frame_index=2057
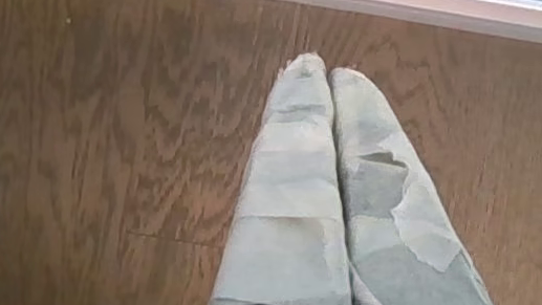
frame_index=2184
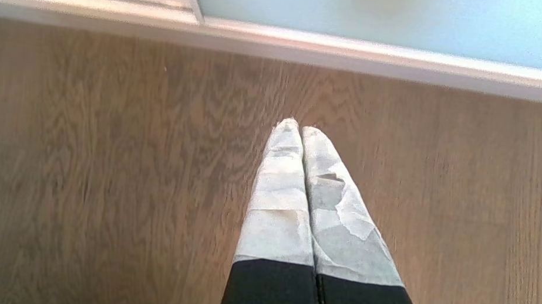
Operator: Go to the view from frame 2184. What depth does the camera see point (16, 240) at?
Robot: 62.1 cm
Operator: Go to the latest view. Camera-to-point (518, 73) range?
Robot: 60.3 cm
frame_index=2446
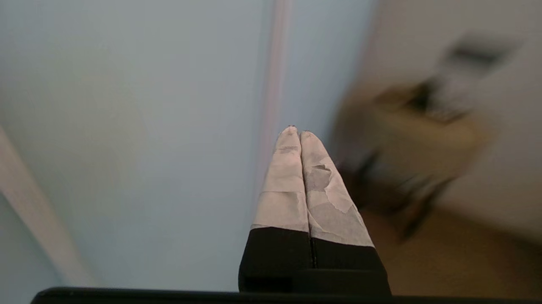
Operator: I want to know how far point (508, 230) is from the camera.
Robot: 154.7 cm
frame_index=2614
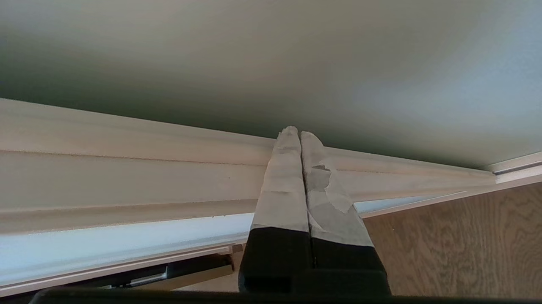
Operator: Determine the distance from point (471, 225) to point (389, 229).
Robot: 21.3 cm
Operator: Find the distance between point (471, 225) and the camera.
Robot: 68.7 cm
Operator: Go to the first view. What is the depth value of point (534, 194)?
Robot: 62.0 cm
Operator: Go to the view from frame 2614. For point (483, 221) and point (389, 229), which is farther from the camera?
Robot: Point (389, 229)
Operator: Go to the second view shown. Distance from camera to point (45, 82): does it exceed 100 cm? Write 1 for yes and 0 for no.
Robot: 0
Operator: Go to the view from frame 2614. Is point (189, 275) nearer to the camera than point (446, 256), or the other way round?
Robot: Point (446, 256)
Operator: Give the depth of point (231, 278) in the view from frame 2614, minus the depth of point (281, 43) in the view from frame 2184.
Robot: 69.4 cm
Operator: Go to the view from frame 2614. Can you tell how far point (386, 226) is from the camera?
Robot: 83.4 cm
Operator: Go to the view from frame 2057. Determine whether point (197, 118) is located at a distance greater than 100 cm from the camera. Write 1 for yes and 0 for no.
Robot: 0
